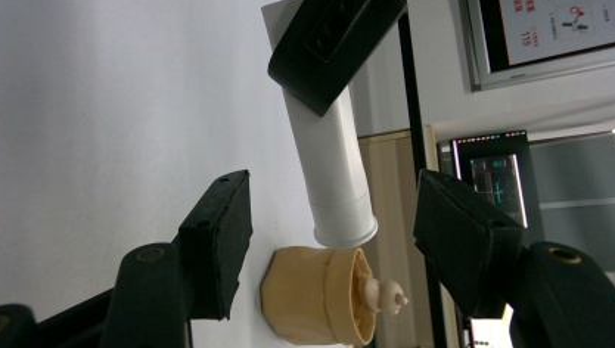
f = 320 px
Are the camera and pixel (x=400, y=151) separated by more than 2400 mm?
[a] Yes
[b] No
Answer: b
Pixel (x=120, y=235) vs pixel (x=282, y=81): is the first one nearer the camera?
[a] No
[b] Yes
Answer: a
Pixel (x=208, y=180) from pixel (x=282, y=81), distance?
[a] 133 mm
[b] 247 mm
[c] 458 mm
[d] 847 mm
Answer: a
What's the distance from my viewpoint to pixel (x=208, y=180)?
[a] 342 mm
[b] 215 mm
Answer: b
